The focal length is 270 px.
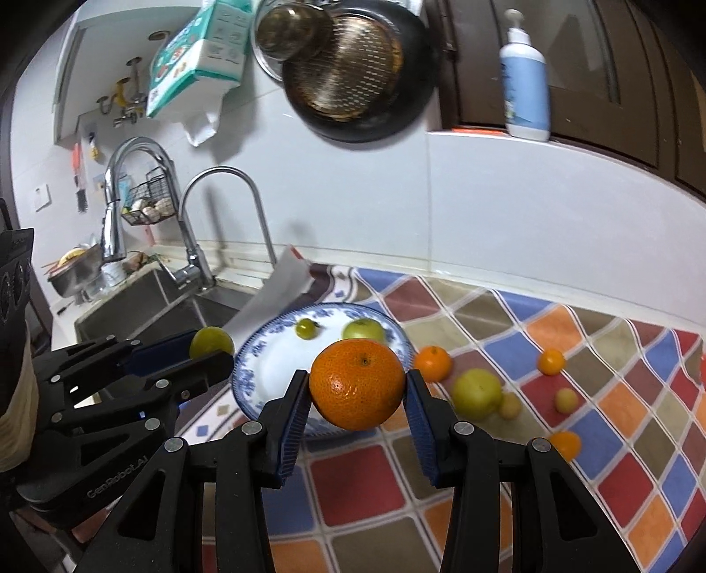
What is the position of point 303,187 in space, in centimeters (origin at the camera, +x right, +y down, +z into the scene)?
(-9.0, -19.5, 42.4)

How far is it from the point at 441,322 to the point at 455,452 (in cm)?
31.3

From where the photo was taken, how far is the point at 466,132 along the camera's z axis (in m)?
0.271

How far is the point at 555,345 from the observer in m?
0.294

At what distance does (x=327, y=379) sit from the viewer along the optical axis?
0.345 ft

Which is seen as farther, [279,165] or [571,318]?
[279,165]

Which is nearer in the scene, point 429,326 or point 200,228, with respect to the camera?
point 429,326

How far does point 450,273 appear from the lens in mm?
387

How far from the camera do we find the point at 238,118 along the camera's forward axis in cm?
39.4

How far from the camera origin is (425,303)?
1.285 ft

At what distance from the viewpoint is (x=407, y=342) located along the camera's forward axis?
325 millimetres

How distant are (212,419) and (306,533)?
0.171m

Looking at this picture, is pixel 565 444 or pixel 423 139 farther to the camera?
pixel 423 139

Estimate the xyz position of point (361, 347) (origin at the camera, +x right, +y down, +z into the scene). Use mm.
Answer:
(2, 18, 112)

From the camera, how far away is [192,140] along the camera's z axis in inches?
15.84

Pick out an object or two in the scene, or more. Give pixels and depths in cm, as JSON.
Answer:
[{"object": "checked cloth", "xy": [572, 352], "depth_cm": 27.7}, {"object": "yellow-green fruit", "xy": [477, 393], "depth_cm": 21.8}]

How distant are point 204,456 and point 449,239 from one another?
37.2 centimetres

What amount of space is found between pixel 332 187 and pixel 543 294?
0.354 metres
